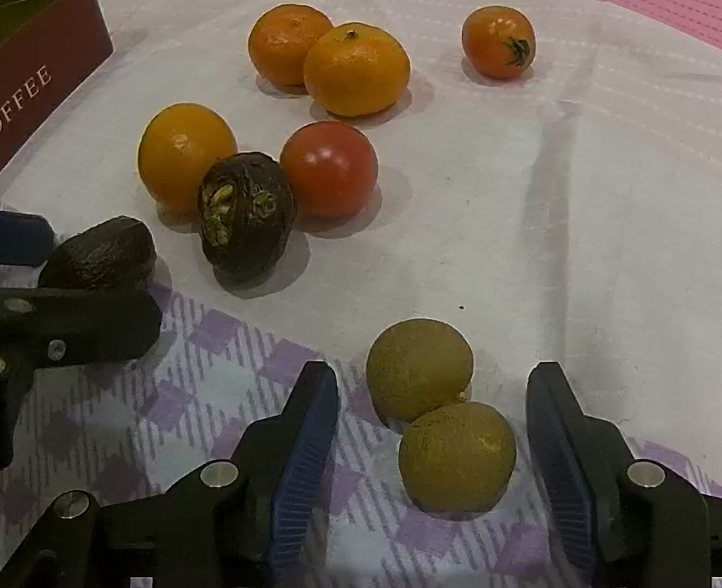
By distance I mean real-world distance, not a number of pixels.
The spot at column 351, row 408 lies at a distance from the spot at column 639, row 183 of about 118 mm.
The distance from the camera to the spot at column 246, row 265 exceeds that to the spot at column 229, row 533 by 68 mm.
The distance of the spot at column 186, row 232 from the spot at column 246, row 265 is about 42 mm.
